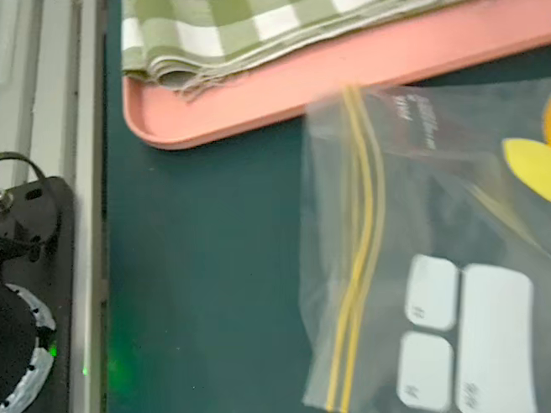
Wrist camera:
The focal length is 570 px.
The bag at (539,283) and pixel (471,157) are 70 millimeters apart.
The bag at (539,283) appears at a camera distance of 232 millimeters.
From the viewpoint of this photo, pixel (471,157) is 276 millimeters away.
